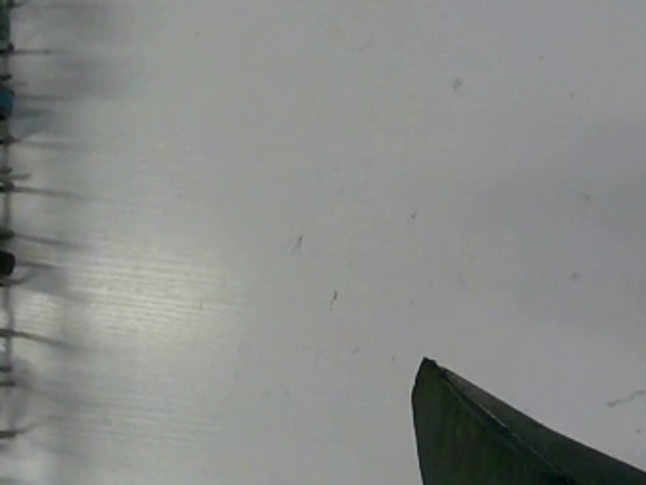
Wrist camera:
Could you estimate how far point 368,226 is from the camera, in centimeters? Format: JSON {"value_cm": 41.6}
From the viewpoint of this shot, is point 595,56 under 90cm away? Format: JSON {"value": true}
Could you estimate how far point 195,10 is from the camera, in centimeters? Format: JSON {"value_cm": 44.7}
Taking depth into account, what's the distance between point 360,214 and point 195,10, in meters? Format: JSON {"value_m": 0.157}
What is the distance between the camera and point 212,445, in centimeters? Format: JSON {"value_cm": 40.1}
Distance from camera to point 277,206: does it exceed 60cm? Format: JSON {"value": false}
